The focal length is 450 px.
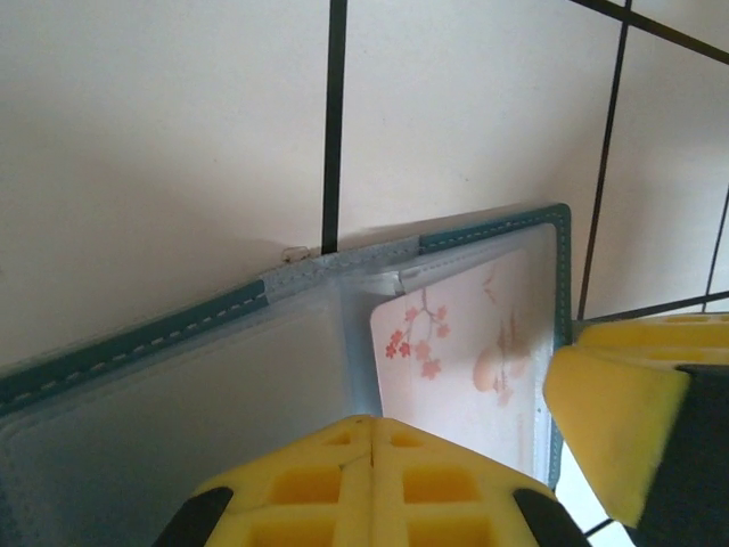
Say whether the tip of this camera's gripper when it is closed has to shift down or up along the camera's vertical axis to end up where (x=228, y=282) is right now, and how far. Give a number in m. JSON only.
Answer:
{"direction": "up", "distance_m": 0.033}

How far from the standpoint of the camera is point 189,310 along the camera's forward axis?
8.6 centimetres

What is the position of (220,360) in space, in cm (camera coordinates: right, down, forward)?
(-2.9, 1.7, 9.1)

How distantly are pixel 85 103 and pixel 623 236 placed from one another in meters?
0.166

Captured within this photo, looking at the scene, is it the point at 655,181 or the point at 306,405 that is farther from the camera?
the point at 655,181

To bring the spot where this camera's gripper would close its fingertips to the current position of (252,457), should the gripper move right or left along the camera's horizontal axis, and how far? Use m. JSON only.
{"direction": "left", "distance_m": 0.026}

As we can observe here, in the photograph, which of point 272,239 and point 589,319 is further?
point 589,319

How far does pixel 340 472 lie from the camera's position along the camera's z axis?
0.228 ft

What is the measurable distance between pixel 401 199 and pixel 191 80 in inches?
2.02

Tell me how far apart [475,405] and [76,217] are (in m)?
0.112

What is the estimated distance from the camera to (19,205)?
0.229 ft

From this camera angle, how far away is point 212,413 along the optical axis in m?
0.092

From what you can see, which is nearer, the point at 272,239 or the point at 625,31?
the point at 272,239

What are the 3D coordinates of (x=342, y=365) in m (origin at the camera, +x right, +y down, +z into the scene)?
(-0.005, 0.021, 0.107)

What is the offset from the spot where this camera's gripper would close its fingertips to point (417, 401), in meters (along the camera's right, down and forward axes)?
(0.013, -0.001, 0.025)

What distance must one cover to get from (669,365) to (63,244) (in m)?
0.112

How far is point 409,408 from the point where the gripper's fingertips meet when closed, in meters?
0.026

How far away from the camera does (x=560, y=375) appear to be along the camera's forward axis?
4.48 inches

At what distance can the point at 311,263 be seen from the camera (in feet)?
0.323

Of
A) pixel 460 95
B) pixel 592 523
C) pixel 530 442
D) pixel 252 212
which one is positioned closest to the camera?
pixel 252 212

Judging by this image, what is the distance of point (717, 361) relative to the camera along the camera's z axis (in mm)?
88

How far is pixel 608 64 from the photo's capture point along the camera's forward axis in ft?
0.452

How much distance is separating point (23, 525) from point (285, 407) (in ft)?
0.162

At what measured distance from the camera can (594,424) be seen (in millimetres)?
99

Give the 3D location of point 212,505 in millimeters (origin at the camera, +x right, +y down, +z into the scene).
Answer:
(-20, 31, 60)

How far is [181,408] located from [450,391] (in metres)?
0.072

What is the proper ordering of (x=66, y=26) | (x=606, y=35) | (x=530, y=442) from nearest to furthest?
(x=66, y=26) < (x=606, y=35) < (x=530, y=442)
